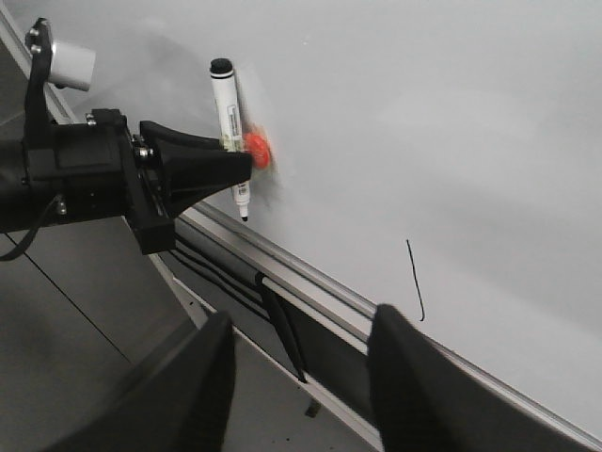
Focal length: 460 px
In the gripper's forward direction, the gap from the tips to the marker near (222, 71) measures 22.0 cm.
In the wrist camera image, the vertical offset of the marker near (222, 71) from the gripper's pointing line is 5.3 cm up.
The marker near (222, 71) is positioned to the gripper's left.
